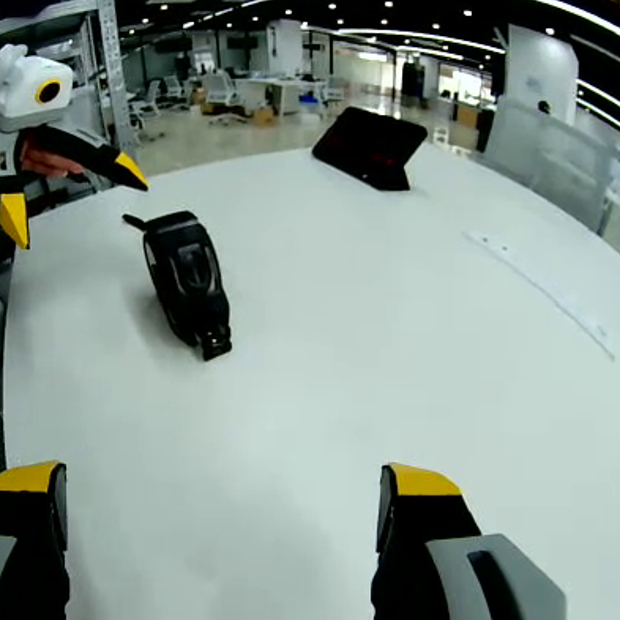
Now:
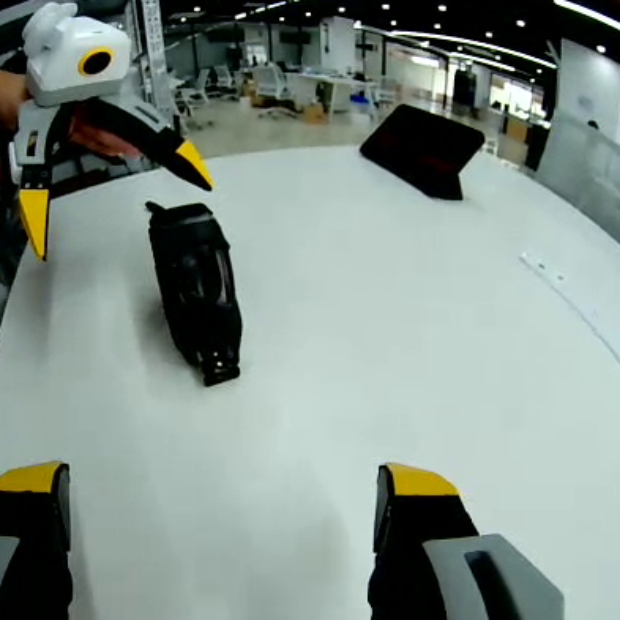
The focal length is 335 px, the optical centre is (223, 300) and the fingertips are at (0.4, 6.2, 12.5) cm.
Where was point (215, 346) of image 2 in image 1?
[208, 327]
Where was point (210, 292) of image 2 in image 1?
[204, 282]
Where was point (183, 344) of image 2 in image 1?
[180, 329]
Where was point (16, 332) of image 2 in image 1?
[22, 338]
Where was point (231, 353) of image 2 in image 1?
[223, 331]
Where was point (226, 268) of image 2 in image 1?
[214, 263]
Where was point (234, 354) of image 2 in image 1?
[225, 331]
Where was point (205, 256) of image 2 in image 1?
[197, 253]
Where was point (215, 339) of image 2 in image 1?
[208, 321]
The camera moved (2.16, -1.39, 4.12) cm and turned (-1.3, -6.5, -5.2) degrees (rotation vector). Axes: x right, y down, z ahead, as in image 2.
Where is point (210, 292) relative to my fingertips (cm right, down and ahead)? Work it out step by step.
Match in image 1: (204, 282)
Lens distortion: small
Corrected for the turn = (204, 282) rotated by (1.3, 6.5, 5.2) degrees = (244, 274)
Disparity in x = 244 − 210 = 34 px
Pixels from centre = 244 − 223 = 21 px
Depth = (focal length × move right − pixels from centre × move ahead) ÷ disparity = (335 × 2.16 − 21 × 4.12) ÷ 34 = (723.6 − 86.52) ÷ 34 = 637.08 ÷ 34 = 18.7 cm
Right of the camera = (x − centre x) × depth ÷ focal length = (210 − 223) × 18.7 ÷ 335 = -0.7 cm
Down from the camera = (y − centre y) × depth ÷ focal length = (292 − 300) × 18.7 ÷ 335 = -0.4 cm
From the fingertips = (right, down, depth) − fingertips = (-0.7, -0.4, 18.7) − (0.4, 6.2, 12.5) = (-1.1, -6.6, 6.2) cm
Between the fingers? no
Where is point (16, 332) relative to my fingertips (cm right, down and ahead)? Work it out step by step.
Match in image 1: (22, 338)
Lens distortion: large, but it mostly cancels out here
Corrected for the turn = (22, 338) rotated by (1.3, 6.5, 5.2) degrees = (69, 313)
Disparity in x = 69 − 16 = 53 px
Pixels from centre = 69 − 223 = -154 px
Depth = (focal length × move right − pixels from centre × move ahead) ÷ disparity = (335 × 2.16 − (-154) × 4.12) ÷ 53 = (723.6 − (-634.48)) ÷ 53 = 1358.08 ÷ 53 = 25.6 cm
Right of the camera ≈ -18.4 cm
Down from the camera ≈ 2.8 cm
From the fingertips = (right, down, depth) − fingertips = (-18.4, 2.8, 25.6) − (0.4, 6.2, 12.5) = (-18.8, -3.4, 13.1) cm
Between the fingers? no
